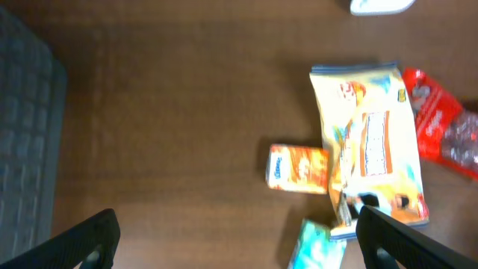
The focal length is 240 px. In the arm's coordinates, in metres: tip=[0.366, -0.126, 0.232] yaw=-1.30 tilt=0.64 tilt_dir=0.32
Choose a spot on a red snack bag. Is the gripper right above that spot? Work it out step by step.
Red snack bag: pixel (445, 123)
Where the gripper would land: (244, 192)
Offset right in the picture ≈ 0.249 m
Offset up in the picture ≈ 0.087 m
Picture right, in the arm's axes = (cos(yaw), sin(yaw)) = (cos(-1.30), sin(-1.30)) = (0.267, -0.964)
Picture up, in the arm's axes = (-sin(yaw), cos(yaw)) = (0.964, 0.267)
Move = offset right × picture right + offset up × picture up = 0.249 × (0.267, -0.964) + 0.087 × (0.964, 0.267) = (0.150, -0.217) m
Target = tip + move = (0.366, -0.126) + (0.150, -0.217) = (0.516, -0.343) m
Length of the move = √(0.150² + (-0.217)²) = 0.264 m
Lined up (within 0.02 m)? 0.264 ≥ 0.02, so no
